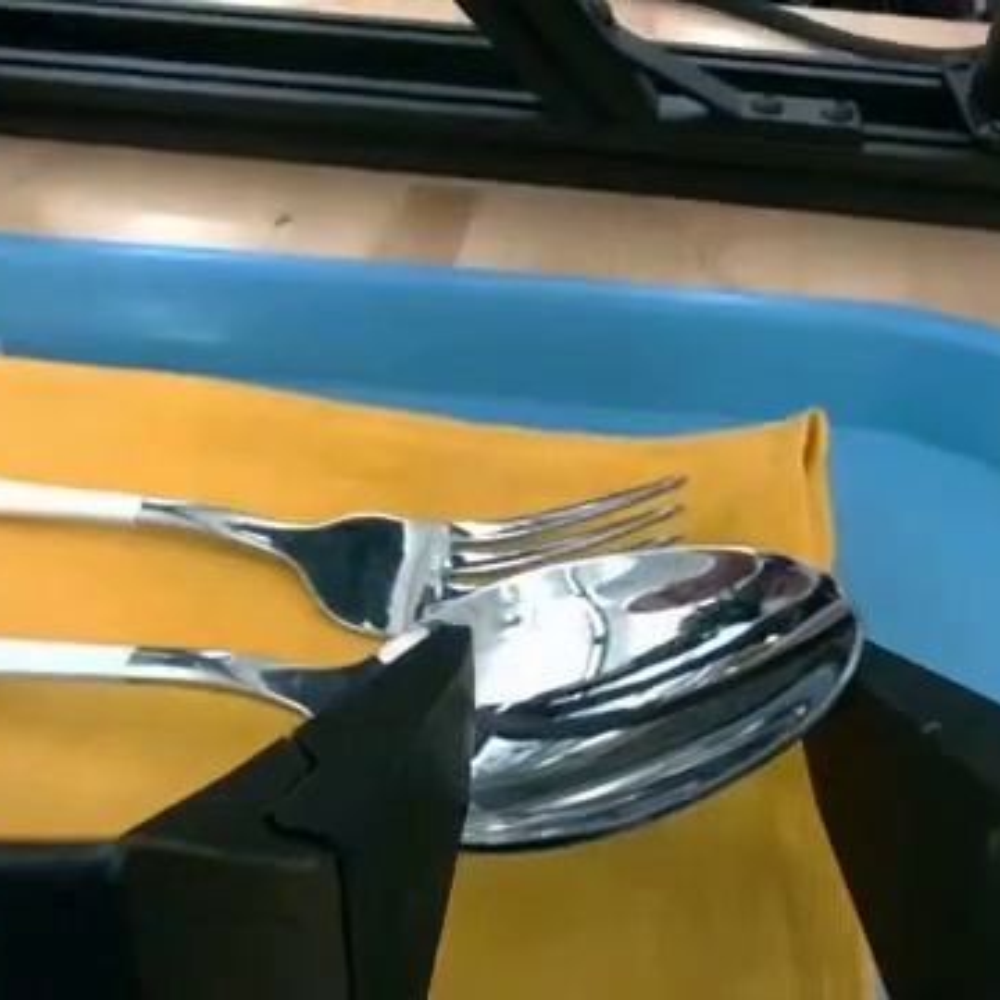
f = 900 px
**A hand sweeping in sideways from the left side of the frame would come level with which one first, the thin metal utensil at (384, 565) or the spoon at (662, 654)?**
The thin metal utensil

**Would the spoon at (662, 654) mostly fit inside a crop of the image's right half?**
Yes

